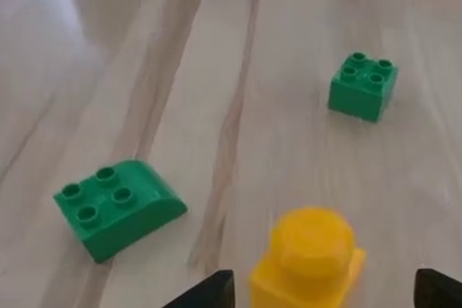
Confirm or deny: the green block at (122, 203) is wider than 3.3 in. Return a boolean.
False
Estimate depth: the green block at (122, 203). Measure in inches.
6.4 in.
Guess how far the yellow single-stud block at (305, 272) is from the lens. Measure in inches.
4.3 in.
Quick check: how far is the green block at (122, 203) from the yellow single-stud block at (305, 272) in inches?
3.6 in.
